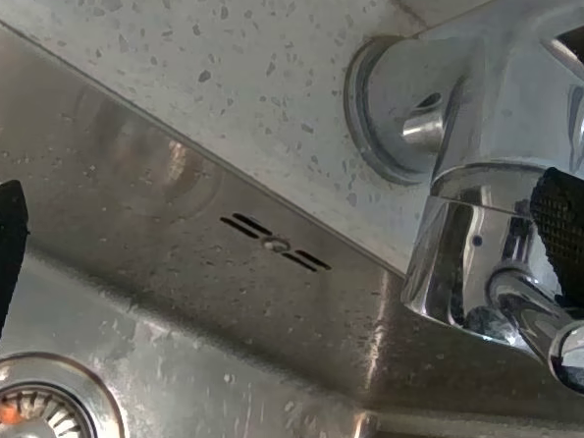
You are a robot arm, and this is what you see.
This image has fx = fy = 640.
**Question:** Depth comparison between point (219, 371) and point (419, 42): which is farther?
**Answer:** point (219, 371)

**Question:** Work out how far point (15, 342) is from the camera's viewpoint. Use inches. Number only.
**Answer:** 13.9

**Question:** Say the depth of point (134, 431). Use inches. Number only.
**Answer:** 15.3

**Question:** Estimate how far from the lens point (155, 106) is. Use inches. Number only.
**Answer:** 7.5

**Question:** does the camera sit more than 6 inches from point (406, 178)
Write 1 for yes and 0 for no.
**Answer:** 1

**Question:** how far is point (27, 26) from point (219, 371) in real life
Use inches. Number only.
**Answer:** 11.9

